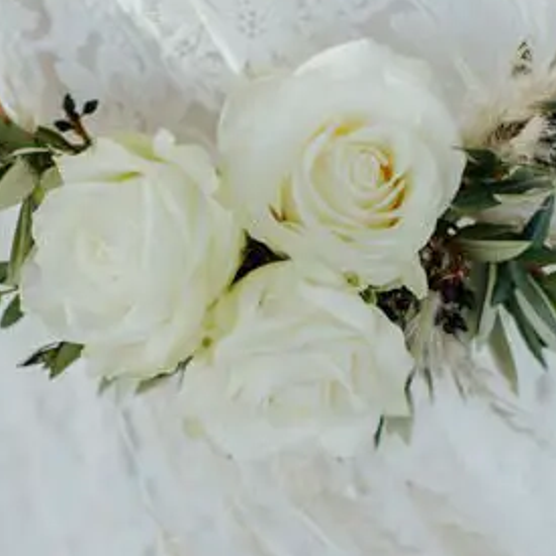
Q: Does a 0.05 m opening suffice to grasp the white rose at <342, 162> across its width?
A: no
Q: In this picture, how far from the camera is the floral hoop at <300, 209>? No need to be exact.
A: ~1.3 m
